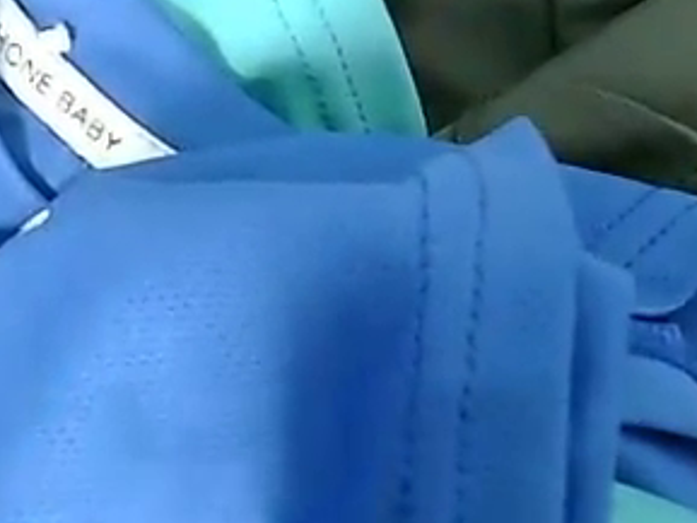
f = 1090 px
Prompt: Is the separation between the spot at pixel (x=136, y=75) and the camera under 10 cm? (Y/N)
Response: N

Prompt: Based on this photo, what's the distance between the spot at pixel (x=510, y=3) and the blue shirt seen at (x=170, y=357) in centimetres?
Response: Measured point to point, the spot at pixel (x=510, y=3) and the blue shirt seen at (x=170, y=357) are 10.3 cm apart.

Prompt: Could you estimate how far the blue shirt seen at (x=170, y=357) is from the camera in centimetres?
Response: The camera depth at the blue shirt seen at (x=170, y=357) is 14.9 cm.

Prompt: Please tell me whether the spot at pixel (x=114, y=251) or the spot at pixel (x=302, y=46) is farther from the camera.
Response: Of the two, the spot at pixel (x=114, y=251) and the spot at pixel (x=302, y=46), the farther is the spot at pixel (x=302, y=46).

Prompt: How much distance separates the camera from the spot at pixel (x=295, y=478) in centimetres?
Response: The depth of the spot at pixel (x=295, y=478) is 14.5 cm.

